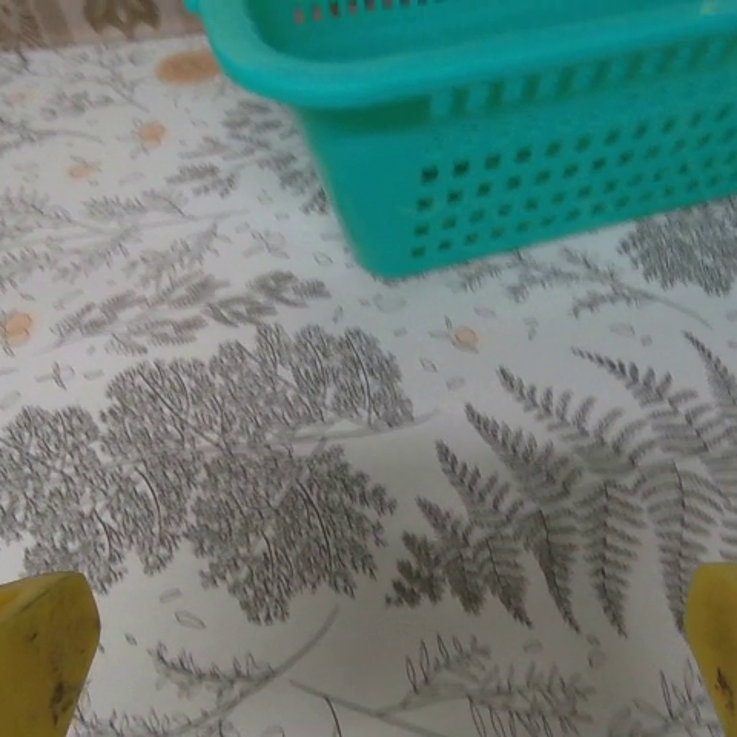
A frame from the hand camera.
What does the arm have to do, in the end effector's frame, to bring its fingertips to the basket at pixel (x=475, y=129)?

Right by 25 millimeters, then up by 61 millimeters, then forward by 114 millimeters

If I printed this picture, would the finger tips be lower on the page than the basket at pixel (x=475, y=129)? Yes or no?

Yes

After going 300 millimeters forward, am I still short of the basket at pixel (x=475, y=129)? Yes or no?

No

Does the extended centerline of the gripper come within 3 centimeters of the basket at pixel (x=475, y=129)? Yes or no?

No

